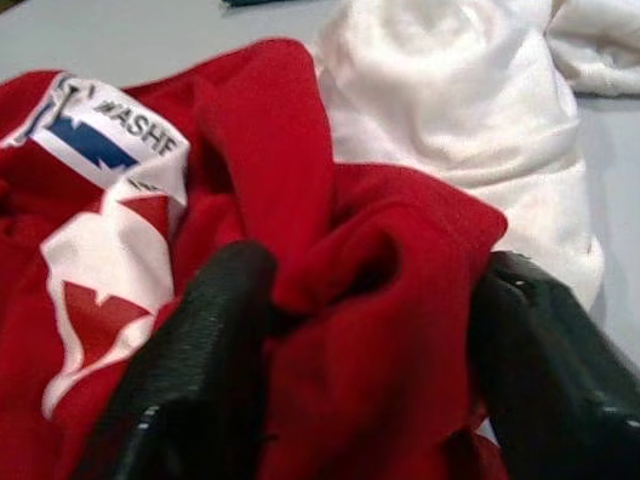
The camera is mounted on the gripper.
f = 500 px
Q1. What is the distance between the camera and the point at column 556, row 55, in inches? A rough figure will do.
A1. 7 inches

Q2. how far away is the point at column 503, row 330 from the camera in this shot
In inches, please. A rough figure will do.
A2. 3 inches

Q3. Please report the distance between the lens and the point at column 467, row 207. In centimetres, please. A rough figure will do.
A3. 10 centimetres

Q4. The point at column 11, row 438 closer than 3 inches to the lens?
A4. No

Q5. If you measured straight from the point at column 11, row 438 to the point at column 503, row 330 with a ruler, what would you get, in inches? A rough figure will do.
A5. 4 inches

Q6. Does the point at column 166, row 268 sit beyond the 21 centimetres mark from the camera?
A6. No

